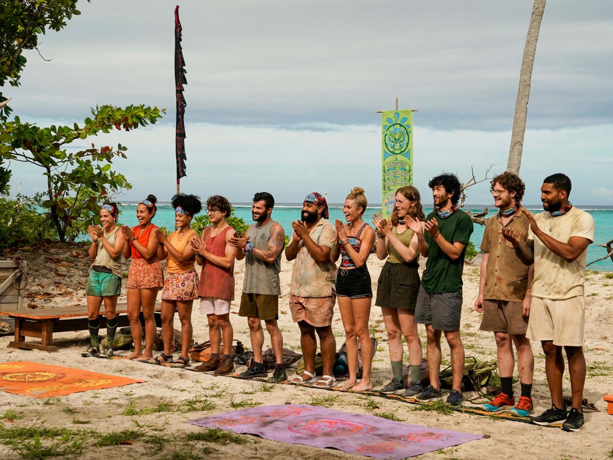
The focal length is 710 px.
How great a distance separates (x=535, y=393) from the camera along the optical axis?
294 inches

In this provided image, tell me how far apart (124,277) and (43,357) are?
7805 millimetres

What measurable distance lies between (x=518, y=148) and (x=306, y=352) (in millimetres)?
10049

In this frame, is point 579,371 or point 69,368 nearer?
point 579,371

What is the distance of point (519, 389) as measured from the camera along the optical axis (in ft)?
25.1

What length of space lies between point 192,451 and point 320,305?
9.04ft

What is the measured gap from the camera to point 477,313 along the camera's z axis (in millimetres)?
13538

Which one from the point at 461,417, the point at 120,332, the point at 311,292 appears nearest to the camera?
the point at 461,417

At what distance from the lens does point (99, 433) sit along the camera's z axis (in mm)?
5684

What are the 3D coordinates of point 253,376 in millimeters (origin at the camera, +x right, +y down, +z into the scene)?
(-617, 1693, 8250)

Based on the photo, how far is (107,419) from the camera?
6.22 meters

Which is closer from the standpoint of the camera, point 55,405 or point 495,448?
point 495,448

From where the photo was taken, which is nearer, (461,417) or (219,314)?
(461,417)

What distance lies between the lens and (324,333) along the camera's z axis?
7785 mm

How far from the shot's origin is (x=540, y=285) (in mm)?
6144

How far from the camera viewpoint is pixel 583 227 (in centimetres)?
590

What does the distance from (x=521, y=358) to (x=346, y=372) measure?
2473mm

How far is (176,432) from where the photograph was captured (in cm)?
579

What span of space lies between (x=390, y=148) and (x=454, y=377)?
1006 cm

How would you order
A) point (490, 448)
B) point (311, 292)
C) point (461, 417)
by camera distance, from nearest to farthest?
1. point (490, 448)
2. point (461, 417)
3. point (311, 292)

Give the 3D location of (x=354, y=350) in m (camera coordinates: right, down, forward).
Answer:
(0.51, 1.29, 7.64)

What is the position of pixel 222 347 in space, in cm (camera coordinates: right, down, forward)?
(-103, 145, 879)

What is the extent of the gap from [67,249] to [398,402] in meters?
13.1
